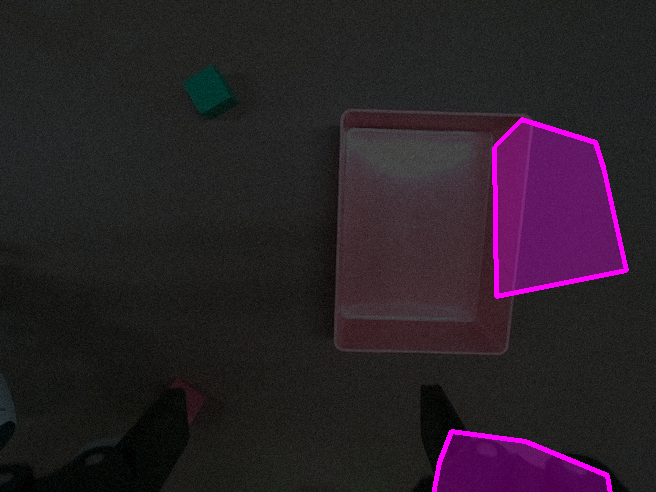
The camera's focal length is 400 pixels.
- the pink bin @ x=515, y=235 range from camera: 522 mm
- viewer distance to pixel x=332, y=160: 596 mm
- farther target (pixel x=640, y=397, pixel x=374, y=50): Pixel x=640, y=397
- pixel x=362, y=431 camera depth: 680 mm
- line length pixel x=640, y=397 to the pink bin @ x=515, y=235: 408 mm
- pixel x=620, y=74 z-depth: 565 mm
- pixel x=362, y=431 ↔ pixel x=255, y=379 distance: 204 mm
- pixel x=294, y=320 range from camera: 645 mm
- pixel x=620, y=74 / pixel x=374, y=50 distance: 356 mm
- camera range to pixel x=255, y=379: 666 mm
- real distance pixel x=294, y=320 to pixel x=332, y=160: 261 mm
